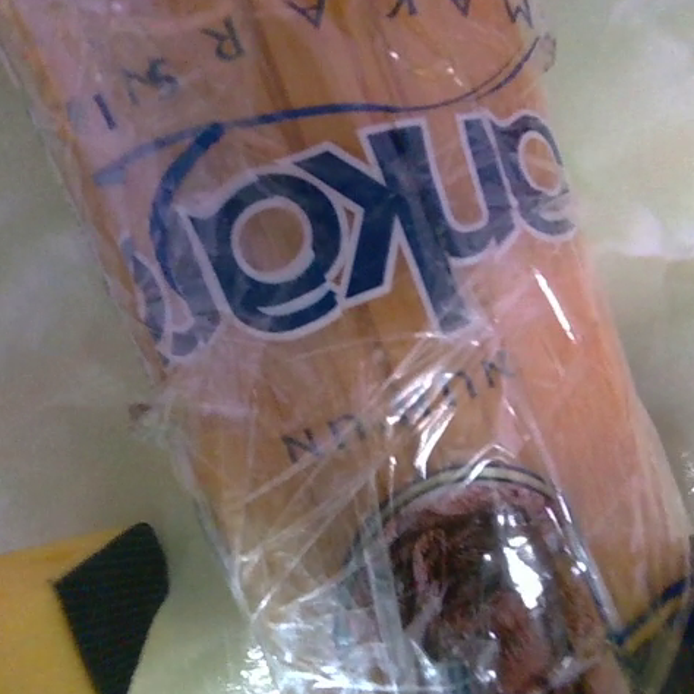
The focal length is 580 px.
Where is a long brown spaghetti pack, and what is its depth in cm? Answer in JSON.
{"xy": [316, 183], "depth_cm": 6.1}
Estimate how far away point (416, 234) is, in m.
0.063
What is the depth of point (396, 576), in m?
0.064
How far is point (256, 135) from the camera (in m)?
0.060
